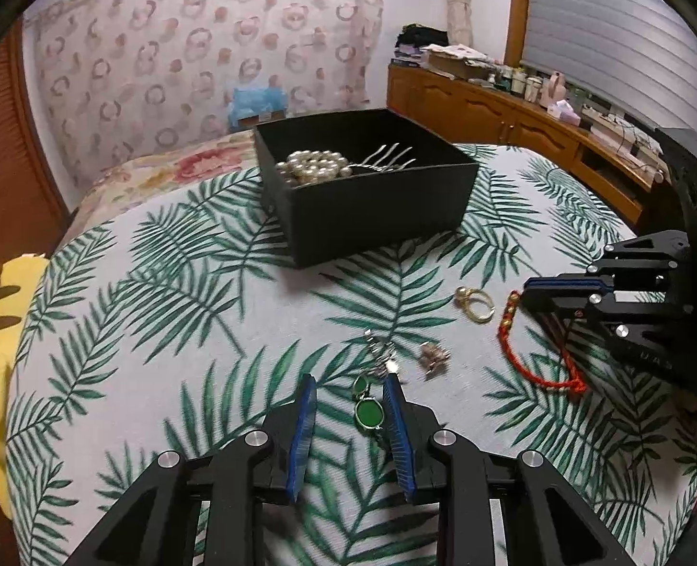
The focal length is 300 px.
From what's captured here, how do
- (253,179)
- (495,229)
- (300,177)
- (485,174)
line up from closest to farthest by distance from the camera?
1. (300,177)
2. (495,229)
3. (253,179)
4. (485,174)

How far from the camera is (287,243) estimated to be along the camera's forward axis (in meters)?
0.195

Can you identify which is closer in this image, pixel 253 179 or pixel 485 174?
pixel 253 179

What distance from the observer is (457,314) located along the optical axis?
0.521ft

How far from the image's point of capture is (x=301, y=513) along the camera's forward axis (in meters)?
0.090

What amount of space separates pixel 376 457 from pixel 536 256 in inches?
7.43

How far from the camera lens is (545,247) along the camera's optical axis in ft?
0.677

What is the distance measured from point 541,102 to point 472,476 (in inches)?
70.50

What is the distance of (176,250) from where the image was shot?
19.3 cm

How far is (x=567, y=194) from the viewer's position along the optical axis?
287 mm

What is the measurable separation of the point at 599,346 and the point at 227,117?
211.3 centimetres

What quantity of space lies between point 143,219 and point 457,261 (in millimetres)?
267

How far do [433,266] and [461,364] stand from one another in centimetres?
6.9

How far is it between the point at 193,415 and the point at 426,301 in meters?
0.138

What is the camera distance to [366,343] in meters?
0.146

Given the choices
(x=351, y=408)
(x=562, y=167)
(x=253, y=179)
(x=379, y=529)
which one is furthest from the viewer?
(x=562, y=167)

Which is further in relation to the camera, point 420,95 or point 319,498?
point 420,95

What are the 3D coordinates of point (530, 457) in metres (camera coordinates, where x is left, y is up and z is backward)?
(-0.051, -0.047, -0.060)

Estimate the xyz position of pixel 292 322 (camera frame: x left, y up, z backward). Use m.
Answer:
(0.029, -0.021, -0.153)

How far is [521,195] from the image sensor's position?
0.262 metres

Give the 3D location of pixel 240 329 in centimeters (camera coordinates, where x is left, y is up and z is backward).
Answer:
(5.8, -2.4, -14.9)

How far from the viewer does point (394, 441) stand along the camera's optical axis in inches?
3.33

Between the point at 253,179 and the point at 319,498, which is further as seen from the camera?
the point at 253,179
